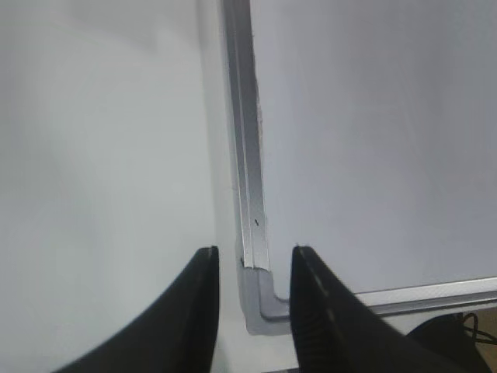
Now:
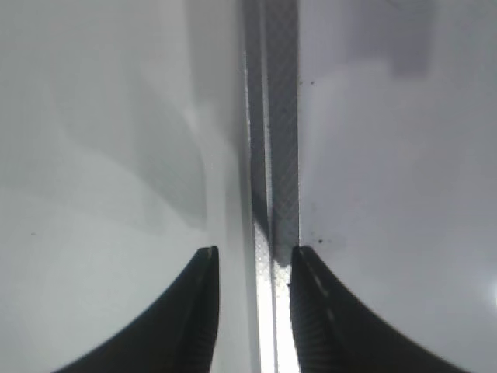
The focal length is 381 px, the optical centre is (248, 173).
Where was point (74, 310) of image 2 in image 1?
[106, 31]
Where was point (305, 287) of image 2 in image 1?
on the gripper
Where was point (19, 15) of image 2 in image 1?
out of view
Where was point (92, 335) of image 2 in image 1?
[116, 50]
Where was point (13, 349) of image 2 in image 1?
[62, 62]
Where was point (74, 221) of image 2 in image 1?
out of view
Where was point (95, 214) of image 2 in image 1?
out of view
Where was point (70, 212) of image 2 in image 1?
out of view
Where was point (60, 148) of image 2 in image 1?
out of view
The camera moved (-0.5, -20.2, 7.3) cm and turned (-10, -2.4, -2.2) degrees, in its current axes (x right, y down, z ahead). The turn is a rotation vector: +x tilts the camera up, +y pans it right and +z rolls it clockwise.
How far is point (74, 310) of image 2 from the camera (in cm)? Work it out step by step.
Match in image 1: (106, 31)
Lens distortion: small
Without the rotation = (106, 31) rotated by (10, 2.4, 2.2) degrees = (120, -54)
Shift in y = -54 - 310 = -364 px
Pixels from centre = -54 - 173 = -227 px
Depth = (focal length * move down - pixels from centre * move ahead) / shift = (381 * (-20.2) - (-227) * 7.3) / (-364) = (-7696.2 - (-1657.1)) / (-364) = -6039.1 / (-364) = 16.6 cm
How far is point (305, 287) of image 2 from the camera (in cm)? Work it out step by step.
Match in image 1: it moves with the camera, so can't triangulate
Depth by eye ≈ 9.6 cm
